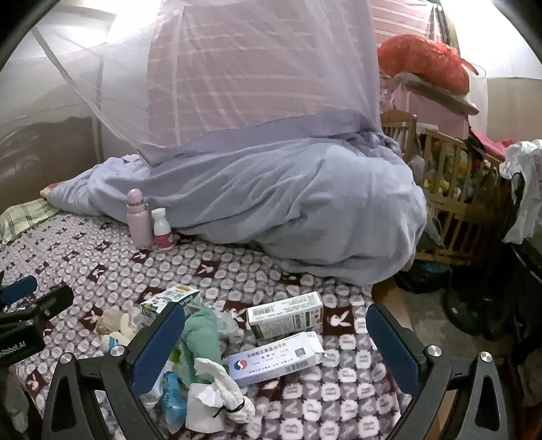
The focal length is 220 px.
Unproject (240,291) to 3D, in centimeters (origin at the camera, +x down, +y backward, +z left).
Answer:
(13.3, -38.3, 5.7)

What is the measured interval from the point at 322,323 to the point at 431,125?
87.3 cm

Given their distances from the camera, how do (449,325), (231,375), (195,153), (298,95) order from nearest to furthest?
(231,375) < (298,95) < (195,153) < (449,325)

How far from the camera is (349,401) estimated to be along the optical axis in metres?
0.173

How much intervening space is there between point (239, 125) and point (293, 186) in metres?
0.285

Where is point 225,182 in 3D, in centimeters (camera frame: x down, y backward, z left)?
(-8.4, -45.9, 9.9)

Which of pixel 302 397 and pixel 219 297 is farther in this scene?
pixel 219 297

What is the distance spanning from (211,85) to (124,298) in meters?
0.520

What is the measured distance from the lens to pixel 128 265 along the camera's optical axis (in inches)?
17.45

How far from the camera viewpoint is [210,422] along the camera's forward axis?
13.7 centimetres

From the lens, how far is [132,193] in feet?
1.582

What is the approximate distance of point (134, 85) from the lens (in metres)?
0.376

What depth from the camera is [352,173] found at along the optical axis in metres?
0.340

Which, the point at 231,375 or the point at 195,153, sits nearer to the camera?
the point at 231,375

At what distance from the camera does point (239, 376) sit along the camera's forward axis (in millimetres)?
205

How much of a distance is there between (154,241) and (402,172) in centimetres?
63.1

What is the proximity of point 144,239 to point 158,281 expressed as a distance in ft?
0.565

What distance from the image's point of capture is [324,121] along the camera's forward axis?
540 mm

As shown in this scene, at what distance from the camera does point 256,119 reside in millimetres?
522

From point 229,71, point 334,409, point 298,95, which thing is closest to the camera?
point 334,409

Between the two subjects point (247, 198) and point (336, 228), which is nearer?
point (336, 228)

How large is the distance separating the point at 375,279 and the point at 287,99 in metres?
0.450

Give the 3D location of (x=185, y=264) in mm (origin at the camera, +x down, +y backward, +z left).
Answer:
(99, -465, 200)
